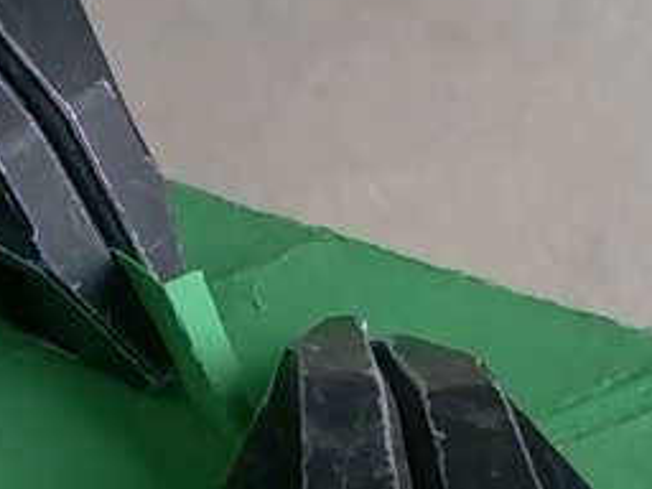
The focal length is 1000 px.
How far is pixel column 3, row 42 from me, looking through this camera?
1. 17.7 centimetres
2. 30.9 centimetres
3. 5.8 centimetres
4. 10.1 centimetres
4
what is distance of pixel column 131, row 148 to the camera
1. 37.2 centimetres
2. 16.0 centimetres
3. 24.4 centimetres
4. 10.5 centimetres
4
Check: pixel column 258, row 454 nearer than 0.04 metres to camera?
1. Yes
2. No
2
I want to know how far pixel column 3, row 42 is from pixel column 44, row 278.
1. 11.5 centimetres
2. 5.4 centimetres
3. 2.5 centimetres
3
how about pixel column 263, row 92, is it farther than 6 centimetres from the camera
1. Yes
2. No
1
